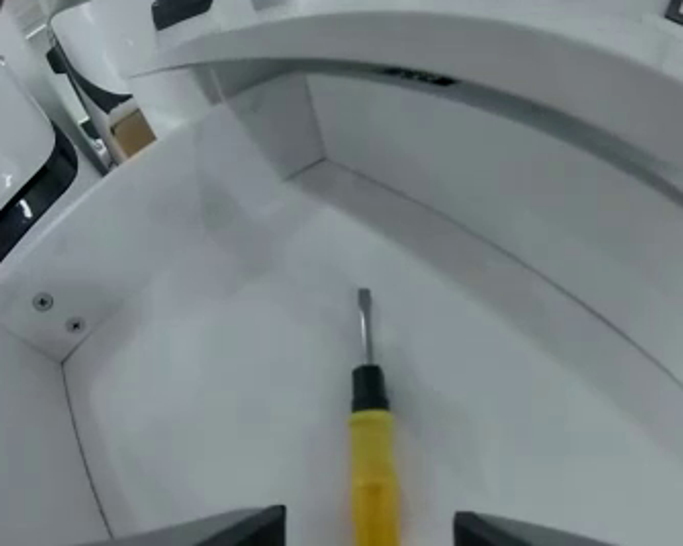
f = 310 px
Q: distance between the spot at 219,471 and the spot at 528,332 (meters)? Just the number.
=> 0.170
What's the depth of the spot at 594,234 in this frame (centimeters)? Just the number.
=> 12.1
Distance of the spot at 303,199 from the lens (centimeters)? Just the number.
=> 23.9
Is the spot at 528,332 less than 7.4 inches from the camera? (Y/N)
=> Y
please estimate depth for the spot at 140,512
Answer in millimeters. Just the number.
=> 117
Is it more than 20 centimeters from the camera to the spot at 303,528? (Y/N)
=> N
